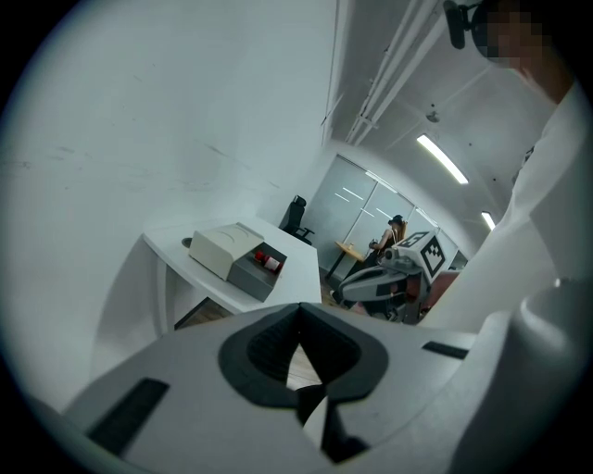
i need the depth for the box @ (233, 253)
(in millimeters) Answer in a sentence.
The box @ (233, 253) is at a depth of 347 mm.
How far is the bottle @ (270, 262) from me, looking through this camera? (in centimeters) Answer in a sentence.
Seen from the camera, the bottle @ (270, 262) lies at a depth of 48.1 cm.
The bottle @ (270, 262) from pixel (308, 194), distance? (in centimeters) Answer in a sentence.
A string stretched from the bottle @ (270, 262) to pixel (308, 194) would measure 233.2 cm.
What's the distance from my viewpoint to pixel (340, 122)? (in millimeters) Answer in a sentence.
Pixel (340, 122) appears at a camera distance of 2115 mm.
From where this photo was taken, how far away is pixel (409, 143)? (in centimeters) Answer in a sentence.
Relative to the camera, pixel (409, 143) sits at a depth of 193.8 cm.
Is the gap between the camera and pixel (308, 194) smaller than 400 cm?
yep
